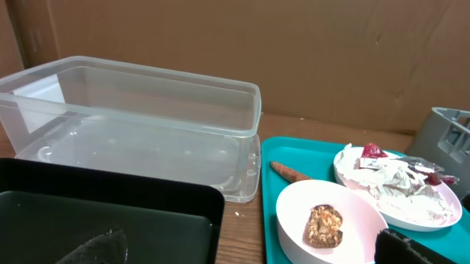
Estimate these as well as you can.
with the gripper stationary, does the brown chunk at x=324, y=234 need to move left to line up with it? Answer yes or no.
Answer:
yes
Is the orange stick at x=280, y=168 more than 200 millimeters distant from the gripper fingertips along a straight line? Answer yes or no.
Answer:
yes
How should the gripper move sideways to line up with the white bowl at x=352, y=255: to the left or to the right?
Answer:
right
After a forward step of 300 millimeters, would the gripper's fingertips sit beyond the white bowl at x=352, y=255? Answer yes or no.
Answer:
yes
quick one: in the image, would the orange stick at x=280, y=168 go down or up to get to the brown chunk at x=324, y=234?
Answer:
down
